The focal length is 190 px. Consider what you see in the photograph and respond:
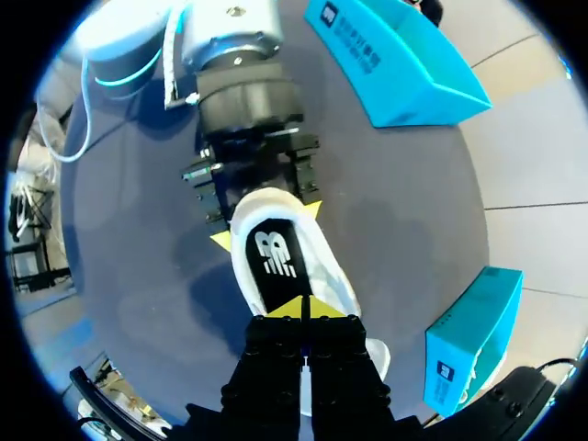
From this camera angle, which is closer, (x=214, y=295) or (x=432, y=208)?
(x=214, y=295)

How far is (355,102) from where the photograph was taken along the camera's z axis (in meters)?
0.27

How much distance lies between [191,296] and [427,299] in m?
0.40

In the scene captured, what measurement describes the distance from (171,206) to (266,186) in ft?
0.44

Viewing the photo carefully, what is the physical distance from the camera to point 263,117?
8.8cm

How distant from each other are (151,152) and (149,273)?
173 millimetres

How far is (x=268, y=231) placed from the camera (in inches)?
7.68

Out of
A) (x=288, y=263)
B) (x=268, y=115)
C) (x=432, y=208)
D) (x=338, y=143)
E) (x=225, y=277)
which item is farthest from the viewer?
(x=432, y=208)

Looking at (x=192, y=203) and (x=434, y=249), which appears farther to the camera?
(x=434, y=249)

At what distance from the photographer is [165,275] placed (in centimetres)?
20.4

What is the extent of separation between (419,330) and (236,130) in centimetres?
43.0

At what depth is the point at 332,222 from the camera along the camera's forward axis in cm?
25.9

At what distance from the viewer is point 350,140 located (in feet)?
0.88

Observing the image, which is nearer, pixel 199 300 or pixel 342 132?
pixel 199 300

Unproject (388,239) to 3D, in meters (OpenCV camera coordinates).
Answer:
(0.126, 0.021, 0.281)

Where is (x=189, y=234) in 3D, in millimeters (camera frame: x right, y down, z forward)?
(-149, 11, 215)

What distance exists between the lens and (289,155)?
182mm

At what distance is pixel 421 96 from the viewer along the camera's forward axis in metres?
0.18

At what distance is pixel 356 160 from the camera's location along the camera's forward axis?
270 millimetres

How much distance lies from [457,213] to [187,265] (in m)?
0.51

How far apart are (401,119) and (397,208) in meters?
0.15

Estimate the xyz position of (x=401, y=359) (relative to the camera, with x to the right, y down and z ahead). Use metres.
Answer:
(0.194, 0.276, 0.293)

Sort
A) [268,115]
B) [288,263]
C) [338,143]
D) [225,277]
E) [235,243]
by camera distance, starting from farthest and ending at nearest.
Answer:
1. [338,143]
2. [225,277]
3. [288,263]
4. [235,243]
5. [268,115]
